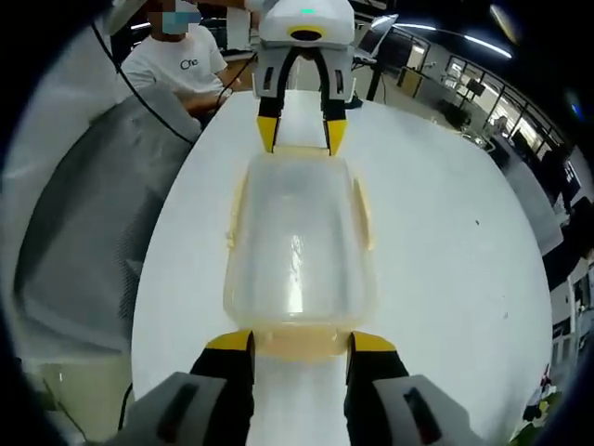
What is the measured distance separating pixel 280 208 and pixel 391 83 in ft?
17.89

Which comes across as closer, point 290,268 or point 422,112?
point 290,268

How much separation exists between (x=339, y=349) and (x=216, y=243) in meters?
0.18

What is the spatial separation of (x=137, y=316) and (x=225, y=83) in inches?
37.76

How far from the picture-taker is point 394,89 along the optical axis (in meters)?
3.02

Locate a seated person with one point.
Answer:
[181,59]

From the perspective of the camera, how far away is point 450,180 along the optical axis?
1.112ft

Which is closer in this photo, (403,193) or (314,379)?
(314,379)

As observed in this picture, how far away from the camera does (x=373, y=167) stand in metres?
0.32

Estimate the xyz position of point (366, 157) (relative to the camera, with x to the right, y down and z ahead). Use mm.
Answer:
(129, -151, 330)

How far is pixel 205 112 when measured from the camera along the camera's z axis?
0.59m

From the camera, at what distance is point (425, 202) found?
0.949 ft

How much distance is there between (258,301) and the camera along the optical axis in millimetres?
179

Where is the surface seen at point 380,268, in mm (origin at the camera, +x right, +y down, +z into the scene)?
(101, 38, 223)

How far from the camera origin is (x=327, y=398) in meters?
0.15

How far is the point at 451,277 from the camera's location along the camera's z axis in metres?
0.22

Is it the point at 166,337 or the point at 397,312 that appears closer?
the point at 166,337

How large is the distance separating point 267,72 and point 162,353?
1.047 feet
